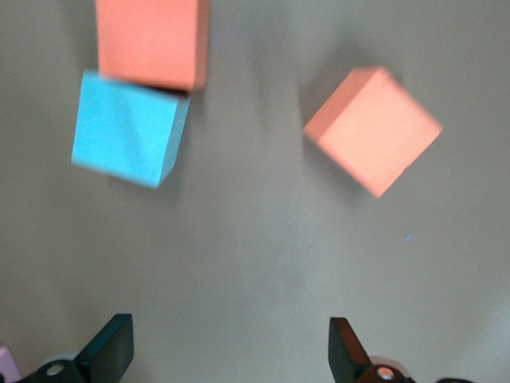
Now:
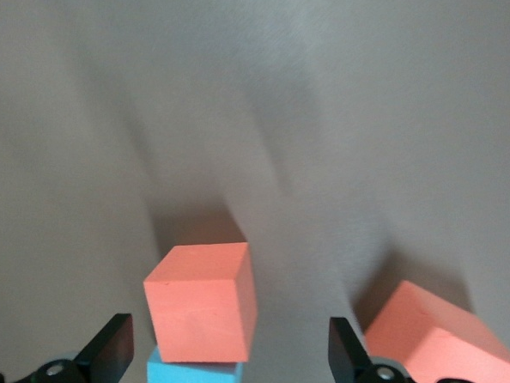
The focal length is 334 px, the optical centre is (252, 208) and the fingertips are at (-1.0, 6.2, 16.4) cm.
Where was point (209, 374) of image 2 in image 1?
[150, 100]
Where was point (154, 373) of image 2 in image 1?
[88, 90]
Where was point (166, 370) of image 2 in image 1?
[104, 89]
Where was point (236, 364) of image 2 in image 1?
[183, 93]
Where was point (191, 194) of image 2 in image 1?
out of view
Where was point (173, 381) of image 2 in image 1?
[108, 103]
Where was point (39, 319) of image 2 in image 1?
out of view
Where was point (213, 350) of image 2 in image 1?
[158, 67]
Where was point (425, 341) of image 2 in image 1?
[363, 89]
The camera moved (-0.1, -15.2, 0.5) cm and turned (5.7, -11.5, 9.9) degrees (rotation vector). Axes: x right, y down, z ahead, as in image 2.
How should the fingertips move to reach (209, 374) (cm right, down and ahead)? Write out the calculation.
Match in image 1: (150, 100)
Lens distortion: small
With the camera's turn undone = (150, 100) rotated by (-5.7, 11.5, -9.9) degrees = (208, 152)
Shift in y = 152 - 374 = -222 px
Pixels from centre = 152 - 208 = -56 px
Depth = (focal length × move down - pixels from centre × move ahead) / shift = (334 × (-15.2) - (-56) × 0.5) / (-222) = (-5076.8 - (-28)) / (-222) = -5048.8 / (-222) = 22.7 cm
Right of the camera = (x - centre x) × depth / focal length = (209 - 252) × 22.7 / 334 = -2.9 cm
Down from the camera = (y - centre y) × depth / focal length = (374 - 208) × 22.7 / 334 = 11.3 cm
From the fingertips = (right, down, depth) - fingertips = (-2.9, 11.3, 22.7) - (-1.0, 6.2, 16.4) = (-1.9, 5.1, 6.3) cm
Between the fingers? no
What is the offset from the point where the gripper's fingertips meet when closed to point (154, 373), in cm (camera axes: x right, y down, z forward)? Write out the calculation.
Match in image 1: (88, 90)
Lens distortion: small
With the camera's turn undone = (88, 90) rotated by (-5.7, 11.5, -9.9) degrees = (154, 155)
Shift in y = 155 - 373 = -218 px
Pixels from centre = 155 - 208 = -53 px
Depth = (focal length × move down - pixels from centre × move ahead) / shift = (334 × (-15.2) - (-53) × 0.5) / (-218) = (-5076.8 - (-26.5)) / (-218) = -5050.3 / (-218) = 23.2 cm
Right of the camera ≈ -6.9 cm
Down from the camera ≈ 11.6 cm
From the fingertips = (right, down, depth) - fingertips = (-6.9, 11.6, 23.2) - (-1.0, 6.2, 16.4) = (-5.9, 5.4, 6.8) cm
Between the fingers? no
